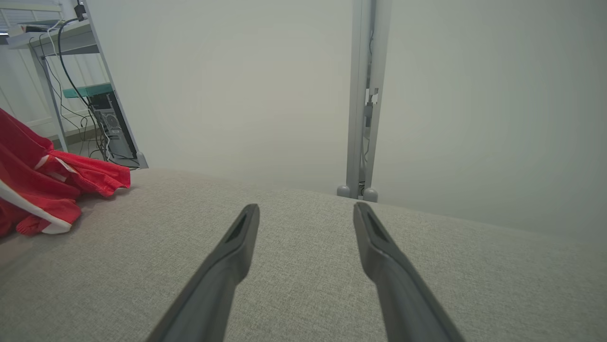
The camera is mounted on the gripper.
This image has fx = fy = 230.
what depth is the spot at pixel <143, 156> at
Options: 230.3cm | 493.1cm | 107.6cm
107.6cm
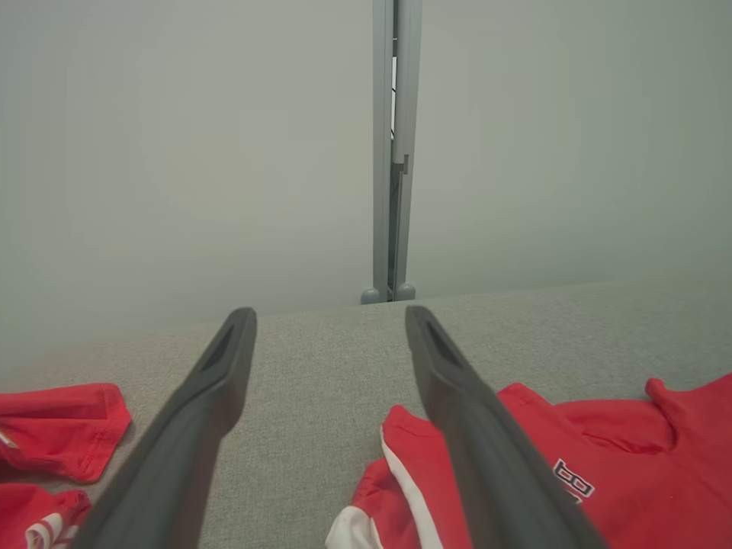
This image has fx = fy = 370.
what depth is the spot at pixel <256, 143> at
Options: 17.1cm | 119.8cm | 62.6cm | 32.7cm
62.6cm
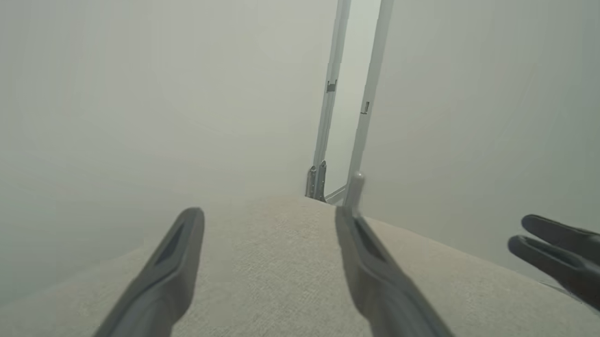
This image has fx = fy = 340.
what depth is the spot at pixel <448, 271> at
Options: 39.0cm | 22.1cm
39.0cm
